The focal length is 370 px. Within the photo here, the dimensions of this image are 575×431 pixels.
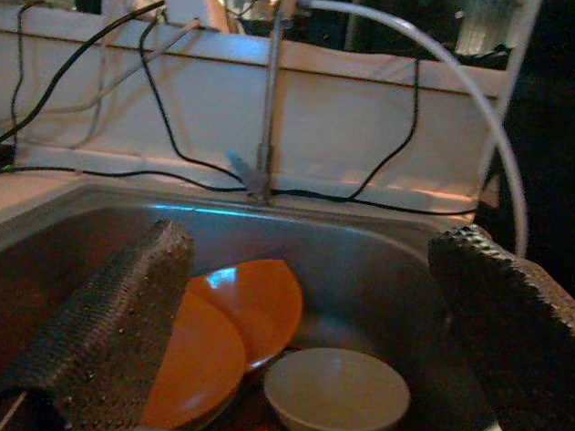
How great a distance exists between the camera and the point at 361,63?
530 millimetres

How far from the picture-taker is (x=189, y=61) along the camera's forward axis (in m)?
0.548

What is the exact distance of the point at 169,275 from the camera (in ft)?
0.273

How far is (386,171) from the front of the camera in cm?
61.0

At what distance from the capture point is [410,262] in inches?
19.11

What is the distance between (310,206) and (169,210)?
0.220m

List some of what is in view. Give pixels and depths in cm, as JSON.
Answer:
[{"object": "plates", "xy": [242, 316], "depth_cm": 52.2}, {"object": "white bowl", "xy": [334, 392], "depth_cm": 44.5}, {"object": "faucet", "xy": [267, 107], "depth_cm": 52.6}]

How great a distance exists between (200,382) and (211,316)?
0.110 m

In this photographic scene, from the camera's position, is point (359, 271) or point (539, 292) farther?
point (359, 271)

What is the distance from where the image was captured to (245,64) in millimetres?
548

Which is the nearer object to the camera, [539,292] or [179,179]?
[539,292]

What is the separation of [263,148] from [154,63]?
0.211 metres

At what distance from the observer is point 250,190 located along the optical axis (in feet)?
1.808

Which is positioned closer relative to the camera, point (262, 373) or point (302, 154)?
point (262, 373)

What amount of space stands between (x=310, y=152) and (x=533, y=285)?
21.52 inches

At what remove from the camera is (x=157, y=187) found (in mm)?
583

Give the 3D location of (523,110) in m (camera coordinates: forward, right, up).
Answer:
(0.427, 0.280, 0.124)

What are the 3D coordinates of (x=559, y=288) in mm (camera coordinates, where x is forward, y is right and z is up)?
(68, 51, -14)
